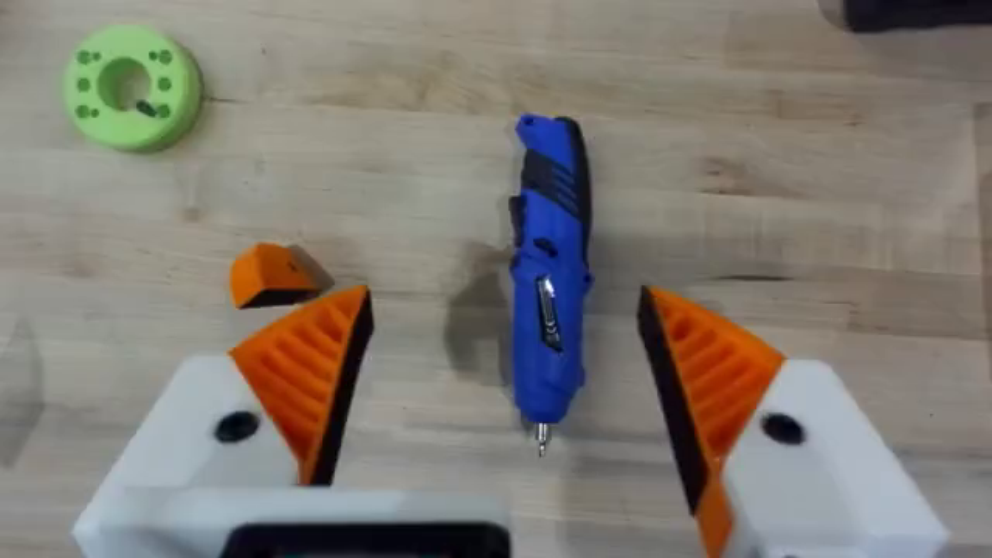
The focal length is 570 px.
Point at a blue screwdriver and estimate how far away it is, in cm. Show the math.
Position in the image: (552, 203)
Edges: (548, 118), (554, 423)
Span in the image = sqrt((554 - 548)^2 + (423 - 118)^2) = 305 px
Real span ≈ 20.1 cm
Distance = focal length * real span / span in the image = 570 * 20.1 / 305 = 37.6 cm
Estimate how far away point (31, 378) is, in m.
0.411
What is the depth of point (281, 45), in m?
0.414
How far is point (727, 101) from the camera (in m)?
0.409
